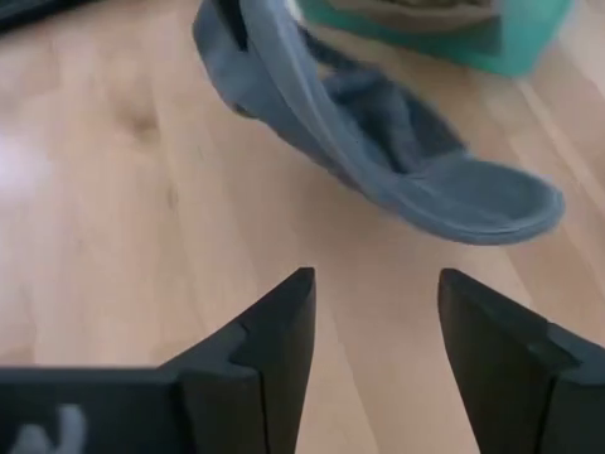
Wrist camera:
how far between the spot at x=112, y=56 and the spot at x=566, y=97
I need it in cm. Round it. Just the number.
46
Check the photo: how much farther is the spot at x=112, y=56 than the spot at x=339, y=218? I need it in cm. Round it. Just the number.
12
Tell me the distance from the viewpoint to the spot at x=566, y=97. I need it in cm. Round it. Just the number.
34
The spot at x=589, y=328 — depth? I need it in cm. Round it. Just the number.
27
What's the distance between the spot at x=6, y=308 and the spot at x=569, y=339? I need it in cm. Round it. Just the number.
43
